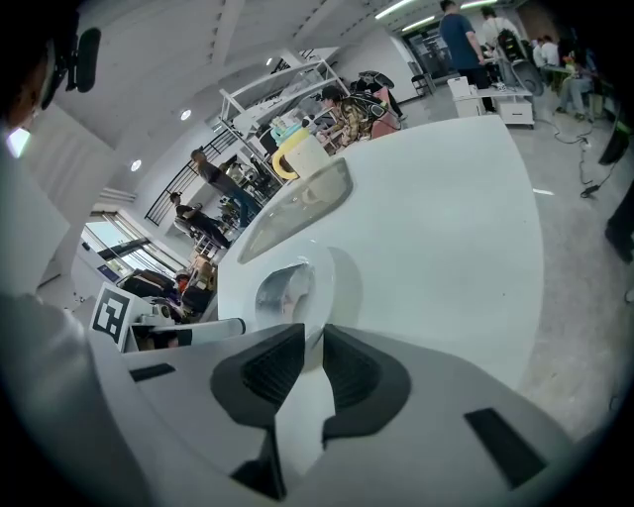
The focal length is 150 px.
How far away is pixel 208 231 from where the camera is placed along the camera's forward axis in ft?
11.934

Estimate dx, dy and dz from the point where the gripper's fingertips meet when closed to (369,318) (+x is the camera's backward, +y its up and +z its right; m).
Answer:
(-0.001, 0.001, 0.048)

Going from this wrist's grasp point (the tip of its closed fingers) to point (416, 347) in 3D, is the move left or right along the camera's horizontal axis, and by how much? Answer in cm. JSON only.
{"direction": "right", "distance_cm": 8.1}

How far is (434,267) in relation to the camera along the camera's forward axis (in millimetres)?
97

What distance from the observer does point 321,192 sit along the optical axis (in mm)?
311

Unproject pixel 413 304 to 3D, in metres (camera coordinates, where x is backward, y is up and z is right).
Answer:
(-0.093, -0.038, 0.069)

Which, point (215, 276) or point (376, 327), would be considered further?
point (215, 276)

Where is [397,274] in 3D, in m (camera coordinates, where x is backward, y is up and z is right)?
(-0.115, -0.020, 0.067)

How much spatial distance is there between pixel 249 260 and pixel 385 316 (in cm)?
34.5

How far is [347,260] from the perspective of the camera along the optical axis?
6.29 inches

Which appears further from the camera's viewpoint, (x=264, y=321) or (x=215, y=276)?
(x=215, y=276)

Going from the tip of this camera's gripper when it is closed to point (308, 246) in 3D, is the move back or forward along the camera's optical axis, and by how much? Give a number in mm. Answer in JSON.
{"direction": "forward", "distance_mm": 65}

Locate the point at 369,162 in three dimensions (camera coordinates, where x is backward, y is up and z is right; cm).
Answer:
(-26.9, 17.9, 10.8)

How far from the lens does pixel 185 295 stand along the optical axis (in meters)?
1.836

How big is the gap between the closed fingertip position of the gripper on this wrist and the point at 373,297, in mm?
57

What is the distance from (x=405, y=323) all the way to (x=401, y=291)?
2.5 centimetres

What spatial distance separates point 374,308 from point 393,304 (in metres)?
0.015

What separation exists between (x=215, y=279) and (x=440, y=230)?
10.925 ft

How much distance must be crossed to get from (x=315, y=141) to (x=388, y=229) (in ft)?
1.343

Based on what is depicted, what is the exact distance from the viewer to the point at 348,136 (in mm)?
1352

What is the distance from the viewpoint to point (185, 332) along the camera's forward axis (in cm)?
11.2

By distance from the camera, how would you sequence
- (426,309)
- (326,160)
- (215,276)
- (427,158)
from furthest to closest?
(215,276) → (326,160) → (427,158) → (426,309)

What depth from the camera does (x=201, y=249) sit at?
4.019 metres

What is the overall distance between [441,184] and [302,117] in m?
2.725

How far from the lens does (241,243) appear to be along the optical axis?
55.0cm

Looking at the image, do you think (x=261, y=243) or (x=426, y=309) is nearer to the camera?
(x=426, y=309)

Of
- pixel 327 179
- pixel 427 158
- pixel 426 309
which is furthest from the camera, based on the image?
pixel 327 179
